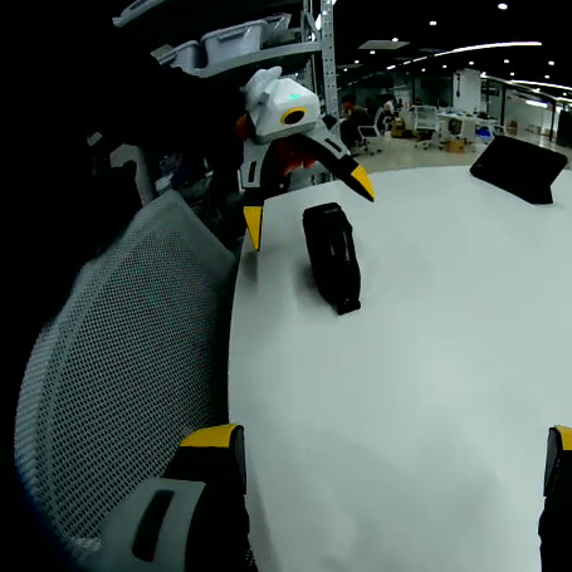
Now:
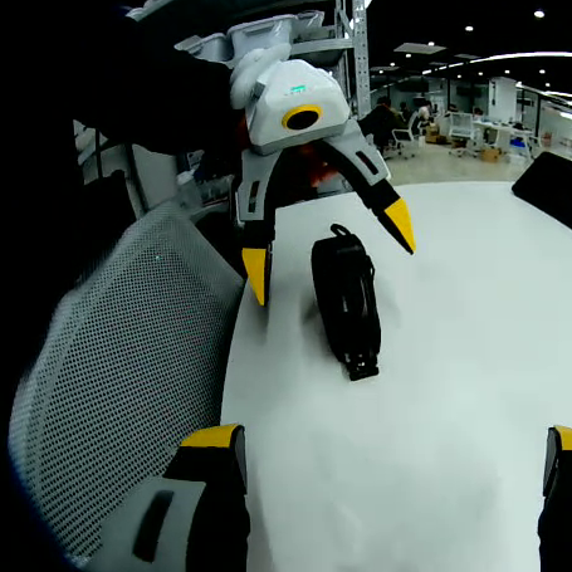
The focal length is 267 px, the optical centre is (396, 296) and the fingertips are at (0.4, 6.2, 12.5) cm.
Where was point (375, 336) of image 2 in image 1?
[356, 280]
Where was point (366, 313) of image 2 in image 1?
[348, 259]
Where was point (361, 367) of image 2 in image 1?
[346, 302]
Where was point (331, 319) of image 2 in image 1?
[321, 262]
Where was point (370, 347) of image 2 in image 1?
[352, 285]
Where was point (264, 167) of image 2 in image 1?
[260, 152]
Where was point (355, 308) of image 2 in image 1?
[339, 253]
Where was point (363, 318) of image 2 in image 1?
[347, 263]
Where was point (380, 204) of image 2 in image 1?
[346, 170]
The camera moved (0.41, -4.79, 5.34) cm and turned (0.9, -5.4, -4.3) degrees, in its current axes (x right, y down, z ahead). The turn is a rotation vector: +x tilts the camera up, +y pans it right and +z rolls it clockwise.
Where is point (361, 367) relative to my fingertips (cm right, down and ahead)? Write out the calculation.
Match in image 1: (346, 302)
Lens distortion: small
With the camera's turn undone = (346, 302) rotated by (-0.9, 5.4, 4.3) degrees = (371, 303)
Shift in y = 303 - 367 = -64 px
Pixels from centre = 303 - 296 = 7 px
Depth = (focal length * move down - pixels from centre * move ahead) / shift = (267 * (-4.79) - 7 * 5.34) / (-64) = (-1278.93 - 37.38) / (-64) = -1316.31 / (-64) = 20.6 cm
Right of the camera: about -2.8 cm
Down from the camera: about 5.6 cm
Offset = (right, down, depth) - fingertips = (-2.8, 5.6, 20.6) - (0.4, 6.2, 12.5) = (-3.2, -0.6, 8.1) cm
Between the fingers? no
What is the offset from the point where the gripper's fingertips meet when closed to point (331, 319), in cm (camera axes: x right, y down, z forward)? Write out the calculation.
Match in image 1: (321, 262)
Lens distortion: small
With the camera's turn undone = (321, 262) rotated by (-0.9, 5.4, 4.3) degrees = (350, 262)
Shift in y = 262 - 319 = -57 px
Pixels from centre = 262 - 296 = -34 px
Depth = (focal length * move down - pixels from centre * move ahead) / shift = (267 * (-4.79) - (-34) * 5.34) / (-57) = (-1278.93 - (-181.56)) / (-57) = -1097.37 / (-57) = 19.3 cm
Right of the camera = (x - centre x) * depth / focal length = (331 - 396) * 19.3 / 267 = -4.7 cm
Down from the camera = (y - centre y) * depth / focal length = (319 - 296) * 19.3 / 267 = 1.7 cm
Offset = (right, down, depth) - fingertips = (-4.7, 1.7, 19.3) - (0.4, 6.2, 12.5) = (-5.1, -4.5, 6.8) cm
Between the fingers? no
